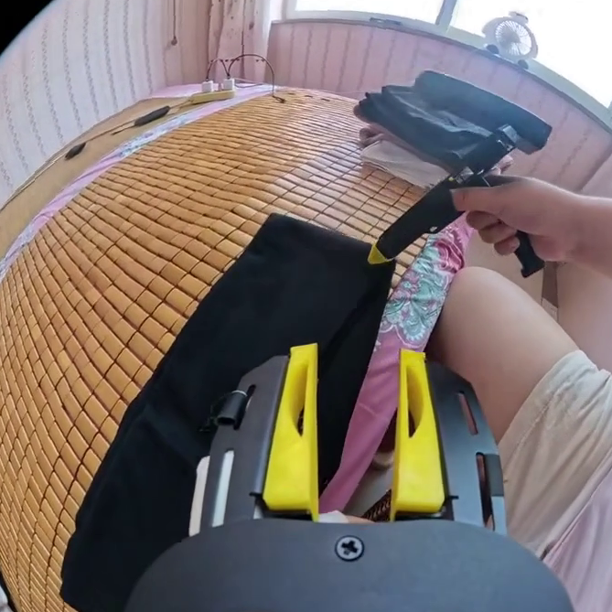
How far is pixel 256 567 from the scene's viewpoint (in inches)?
1.40

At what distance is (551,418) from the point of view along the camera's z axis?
0.14 meters

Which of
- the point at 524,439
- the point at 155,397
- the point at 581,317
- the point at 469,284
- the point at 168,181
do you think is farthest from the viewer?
the point at 581,317

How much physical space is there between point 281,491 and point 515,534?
0.23m

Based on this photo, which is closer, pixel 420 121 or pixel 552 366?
pixel 552 366

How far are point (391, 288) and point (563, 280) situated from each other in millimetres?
1566

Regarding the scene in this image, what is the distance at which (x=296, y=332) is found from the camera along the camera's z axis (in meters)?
0.26

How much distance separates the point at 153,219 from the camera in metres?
0.41

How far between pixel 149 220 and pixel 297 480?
486 millimetres

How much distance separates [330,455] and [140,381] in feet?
0.72

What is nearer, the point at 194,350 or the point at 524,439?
the point at 524,439

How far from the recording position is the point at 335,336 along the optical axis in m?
0.25

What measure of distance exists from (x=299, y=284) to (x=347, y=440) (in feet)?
0.55

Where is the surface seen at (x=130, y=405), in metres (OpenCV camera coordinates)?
(-0.192, 0.095, 0.231)

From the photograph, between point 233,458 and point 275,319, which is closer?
point 233,458

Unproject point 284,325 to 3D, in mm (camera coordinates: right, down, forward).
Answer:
(-22, 19, 260)

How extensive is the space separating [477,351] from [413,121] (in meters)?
0.42

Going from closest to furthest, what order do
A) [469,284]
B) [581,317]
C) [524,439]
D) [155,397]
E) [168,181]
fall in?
[524,439] → [155,397] → [469,284] → [168,181] → [581,317]

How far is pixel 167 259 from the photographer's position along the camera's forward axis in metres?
0.35

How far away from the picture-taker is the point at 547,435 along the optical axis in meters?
0.13

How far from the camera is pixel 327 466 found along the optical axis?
20.2cm

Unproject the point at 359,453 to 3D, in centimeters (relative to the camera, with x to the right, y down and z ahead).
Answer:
(5.0, 14.7, 22.7)

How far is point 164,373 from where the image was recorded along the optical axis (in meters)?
0.25
